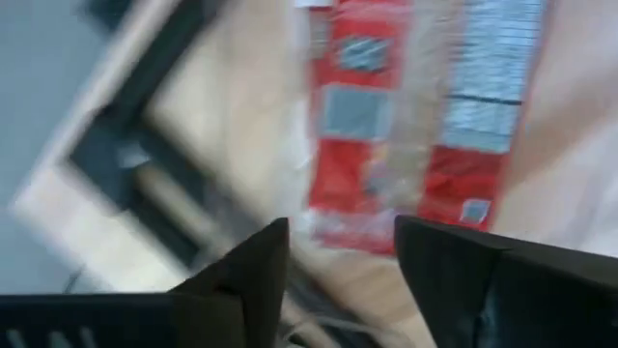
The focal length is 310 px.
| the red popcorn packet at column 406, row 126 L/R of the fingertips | Right. |
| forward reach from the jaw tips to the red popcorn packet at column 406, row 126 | 12.3 cm. |
